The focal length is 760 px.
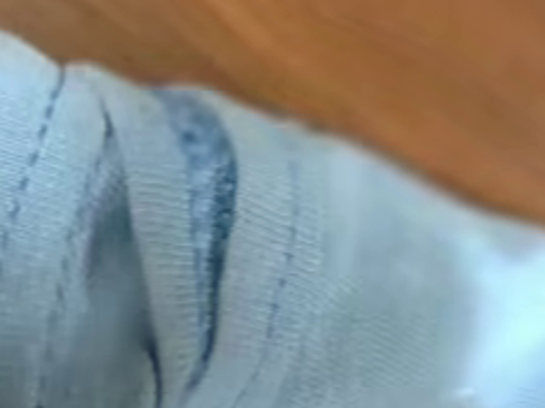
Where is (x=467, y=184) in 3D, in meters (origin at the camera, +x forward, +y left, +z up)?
(0.151, -0.036, 0.003)

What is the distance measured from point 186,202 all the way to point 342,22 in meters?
0.04

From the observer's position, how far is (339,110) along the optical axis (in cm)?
14.0

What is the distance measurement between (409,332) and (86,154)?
67 mm

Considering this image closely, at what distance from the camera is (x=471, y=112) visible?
0.15 metres

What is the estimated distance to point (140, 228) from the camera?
119 millimetres

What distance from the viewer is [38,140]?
0.11 meters

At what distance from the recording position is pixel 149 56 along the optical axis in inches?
5.00

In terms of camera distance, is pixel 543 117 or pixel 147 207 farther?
pixel 543 117

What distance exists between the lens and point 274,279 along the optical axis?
0.422 ft

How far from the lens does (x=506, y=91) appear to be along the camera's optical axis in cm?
15.2

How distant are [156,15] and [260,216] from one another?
0.123 ft

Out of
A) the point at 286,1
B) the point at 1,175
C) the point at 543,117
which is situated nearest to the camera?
the point at 1,175

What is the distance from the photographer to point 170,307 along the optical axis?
0.12m

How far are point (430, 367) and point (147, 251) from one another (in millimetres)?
59

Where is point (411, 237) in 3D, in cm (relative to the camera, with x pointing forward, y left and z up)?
(14.1, -2.4, -0.6)

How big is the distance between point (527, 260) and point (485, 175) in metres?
0.02

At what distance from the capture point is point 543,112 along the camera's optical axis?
156mm

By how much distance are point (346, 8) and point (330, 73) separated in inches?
0.44

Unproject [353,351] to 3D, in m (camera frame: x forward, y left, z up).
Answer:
(0.137, -0.014, -0.026)

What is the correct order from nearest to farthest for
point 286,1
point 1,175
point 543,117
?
point 1,175, point 286,1, point 543,117

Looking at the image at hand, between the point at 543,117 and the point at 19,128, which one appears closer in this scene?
the point at 19,128

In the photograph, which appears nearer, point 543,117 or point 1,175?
point 1,175
